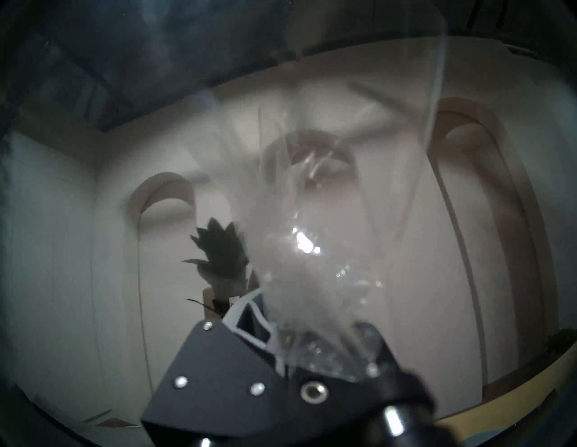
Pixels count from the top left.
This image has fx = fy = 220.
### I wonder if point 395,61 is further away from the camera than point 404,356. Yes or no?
yes

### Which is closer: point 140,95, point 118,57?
point 118,57

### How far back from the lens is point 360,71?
1.72 m

